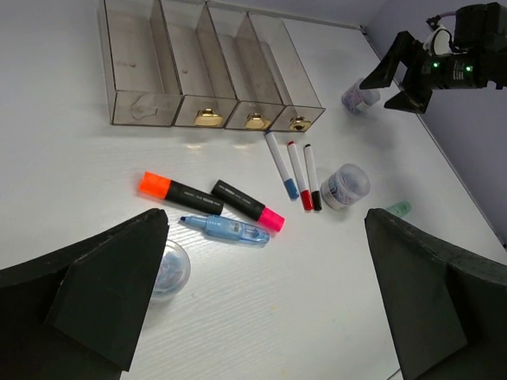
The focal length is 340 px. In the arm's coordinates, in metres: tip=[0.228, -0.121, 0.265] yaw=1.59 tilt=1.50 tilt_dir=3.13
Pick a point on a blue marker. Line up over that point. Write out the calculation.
Blue marker: at (218, 226)
Going straight down, the gripper lands at: (155, 324)
Error right in the picture ≈ 0.050 m
Error up in the picture ≈ 0.115 m
Picture right, in the arm's axes = (cos(yaw), sin(yaw)) = (cos(1.59), sin(1.59)) = (-0.019, 1.000)
Picture up, in the arm's axes = (-sin(yaw), cos(yaw)) = (-1.000, -0.019)
Move = error right · picture right + error up · picture up = 0.050 · (-0.019, 1.000) + 0.115 · (-1.000, -0.019) = (-0.116, 0.048) m
Goal = tip + move = (0.228, -0.121) + (-0.116, 0.048) = (0.112, -0.073) m
Distance to move = √((-0.116)² + 0.048²) = 0.126 m
Lined up before the move (within 0.02 m)? 0.126 ≥ 0.02, so no
